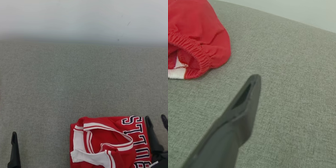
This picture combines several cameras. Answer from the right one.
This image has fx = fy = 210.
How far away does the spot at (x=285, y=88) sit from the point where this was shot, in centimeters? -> 24.0
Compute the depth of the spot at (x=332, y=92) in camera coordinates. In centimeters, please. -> 24.1
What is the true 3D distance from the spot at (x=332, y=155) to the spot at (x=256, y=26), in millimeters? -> 250
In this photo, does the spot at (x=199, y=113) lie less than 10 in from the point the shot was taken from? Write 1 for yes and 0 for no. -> 1
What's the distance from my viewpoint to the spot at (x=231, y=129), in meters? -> 0.082
